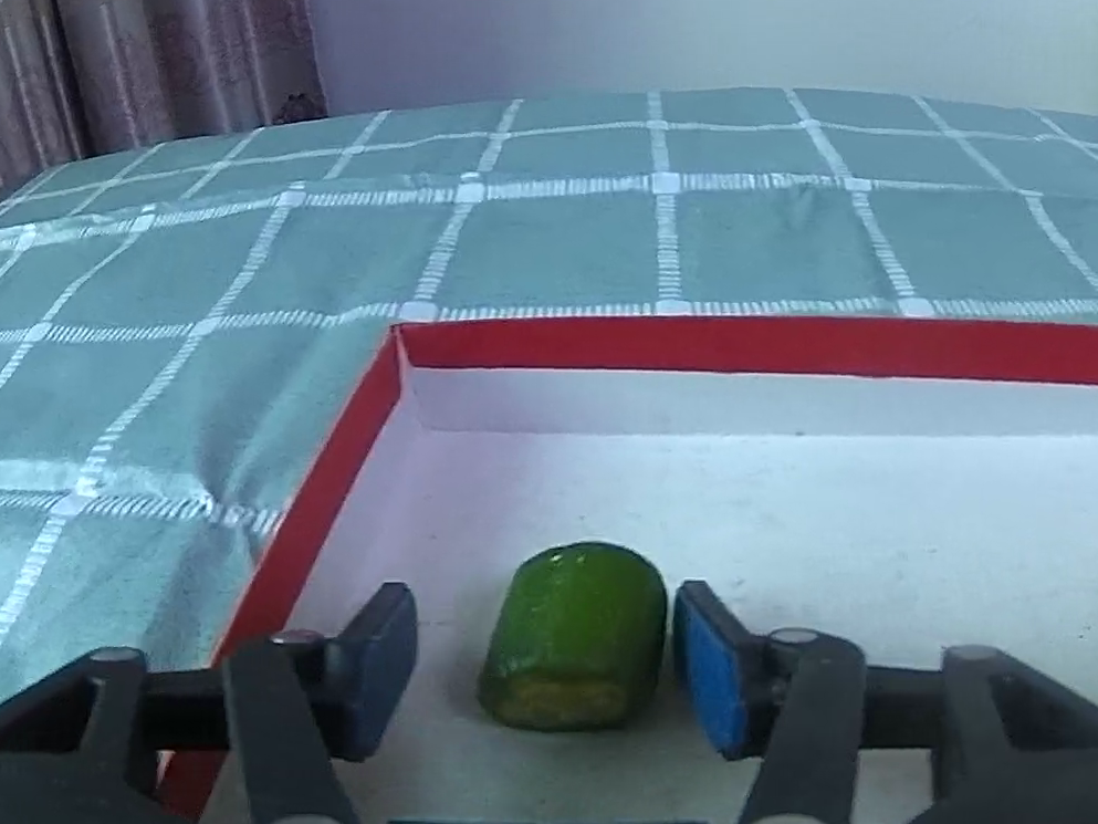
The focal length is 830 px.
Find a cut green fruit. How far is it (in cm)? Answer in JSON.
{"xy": [574, 656], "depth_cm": 13.8}
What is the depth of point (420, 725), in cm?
15.9
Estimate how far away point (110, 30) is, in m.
0.770
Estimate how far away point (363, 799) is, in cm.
14.5
